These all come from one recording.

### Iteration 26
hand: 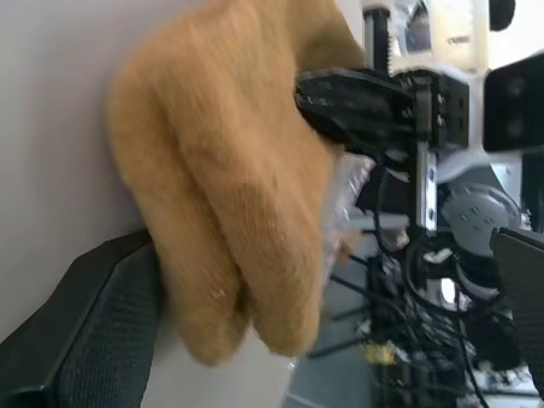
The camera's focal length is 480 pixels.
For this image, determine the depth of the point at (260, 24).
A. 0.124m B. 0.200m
A

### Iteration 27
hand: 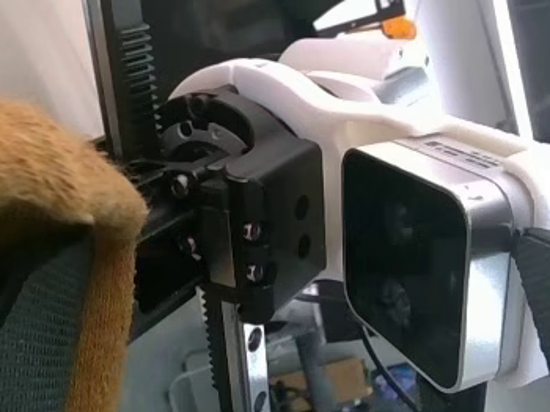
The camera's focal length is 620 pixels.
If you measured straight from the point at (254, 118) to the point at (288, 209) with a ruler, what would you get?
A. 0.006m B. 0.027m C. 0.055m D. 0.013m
B

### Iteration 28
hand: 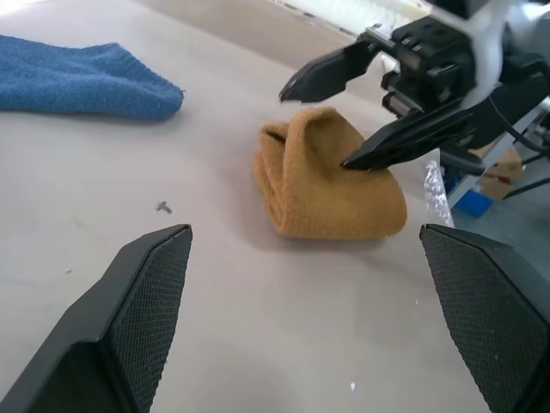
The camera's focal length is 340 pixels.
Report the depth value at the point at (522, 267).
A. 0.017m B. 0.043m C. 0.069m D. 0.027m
C
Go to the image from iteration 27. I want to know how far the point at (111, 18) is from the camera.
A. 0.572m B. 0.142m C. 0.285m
B
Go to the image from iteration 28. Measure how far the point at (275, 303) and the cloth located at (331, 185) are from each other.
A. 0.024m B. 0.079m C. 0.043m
B
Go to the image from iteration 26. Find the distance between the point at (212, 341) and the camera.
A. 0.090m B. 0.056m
A
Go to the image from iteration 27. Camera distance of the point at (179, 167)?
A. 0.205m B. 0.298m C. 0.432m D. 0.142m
D
